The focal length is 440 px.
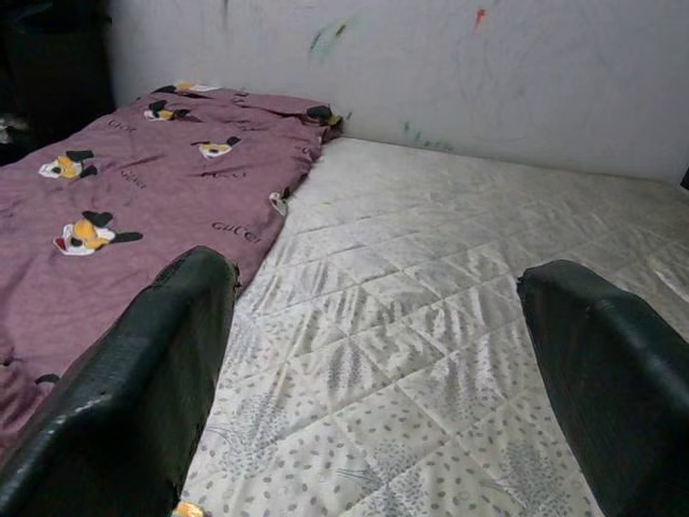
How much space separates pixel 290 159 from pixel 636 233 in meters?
0.838

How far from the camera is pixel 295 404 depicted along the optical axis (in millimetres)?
514

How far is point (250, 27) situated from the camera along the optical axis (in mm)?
1316

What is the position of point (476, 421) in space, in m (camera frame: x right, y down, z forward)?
(0.158, 0.196, 0.517)

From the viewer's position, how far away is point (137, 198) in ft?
2.863

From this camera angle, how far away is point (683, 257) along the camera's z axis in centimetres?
93.7

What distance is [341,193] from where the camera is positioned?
103.6 centimetres

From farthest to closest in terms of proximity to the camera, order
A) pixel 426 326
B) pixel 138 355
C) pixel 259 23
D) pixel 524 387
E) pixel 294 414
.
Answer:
pixel 259 23
pixel 426 326
pixel 524 387
pixel 294 414
pixel 138 355

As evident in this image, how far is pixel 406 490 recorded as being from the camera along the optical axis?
0.437m

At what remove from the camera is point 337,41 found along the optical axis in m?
1.302

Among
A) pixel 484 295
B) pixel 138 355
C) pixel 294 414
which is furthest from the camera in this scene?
pixel 484 295

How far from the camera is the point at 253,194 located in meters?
0.911

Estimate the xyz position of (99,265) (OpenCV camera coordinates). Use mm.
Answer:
(-372, 16, 675)

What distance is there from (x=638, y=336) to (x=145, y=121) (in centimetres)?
134.9

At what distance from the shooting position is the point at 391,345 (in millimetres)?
614

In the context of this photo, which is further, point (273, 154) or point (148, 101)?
point (148, 101)

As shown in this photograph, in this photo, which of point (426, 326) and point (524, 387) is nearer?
point (524, 387)

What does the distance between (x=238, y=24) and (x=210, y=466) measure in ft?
4.171

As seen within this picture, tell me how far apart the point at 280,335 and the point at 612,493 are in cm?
55.8

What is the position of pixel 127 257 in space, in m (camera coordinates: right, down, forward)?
(-0.340, 0.004, 0.697)

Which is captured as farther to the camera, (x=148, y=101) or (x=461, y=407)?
(x=148, y=101)

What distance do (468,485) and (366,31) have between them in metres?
1.216

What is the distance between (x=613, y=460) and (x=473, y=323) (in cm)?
62.7
